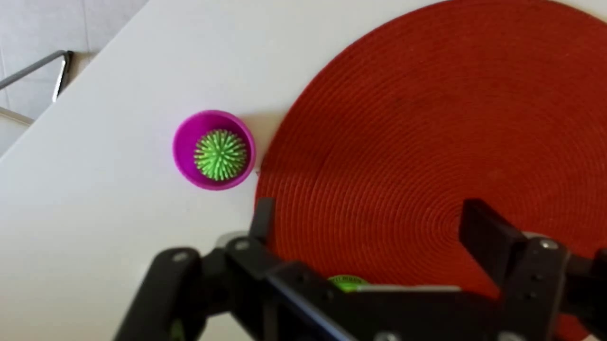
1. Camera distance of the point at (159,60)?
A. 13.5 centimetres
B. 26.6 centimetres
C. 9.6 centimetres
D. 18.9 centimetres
B
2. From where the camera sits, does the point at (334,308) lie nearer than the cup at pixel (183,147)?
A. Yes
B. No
A
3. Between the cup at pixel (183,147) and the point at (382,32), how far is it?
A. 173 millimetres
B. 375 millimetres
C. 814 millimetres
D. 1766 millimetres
A
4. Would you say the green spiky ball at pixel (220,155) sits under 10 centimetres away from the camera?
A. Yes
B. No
B
